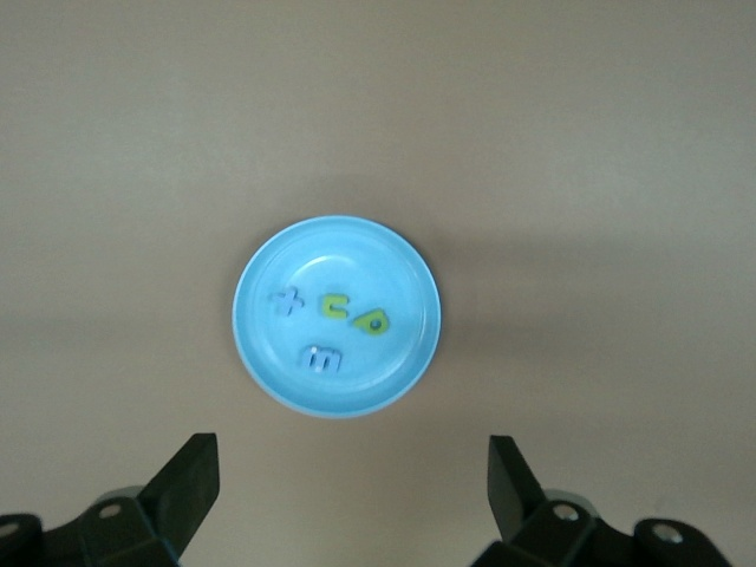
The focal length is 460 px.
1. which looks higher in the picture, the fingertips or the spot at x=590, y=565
In the picture, the fingertips appear higher than the spot at x=590, y=565.
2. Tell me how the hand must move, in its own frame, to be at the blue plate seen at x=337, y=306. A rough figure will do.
Your fingertips get to the blue plate if you move the hand 35 millimeters left, 18 millimeters up and 301 millimeters forward.
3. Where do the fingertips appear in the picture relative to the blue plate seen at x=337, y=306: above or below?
In the picture, the fingertips are below the blue plate seen at x=337, y=306.
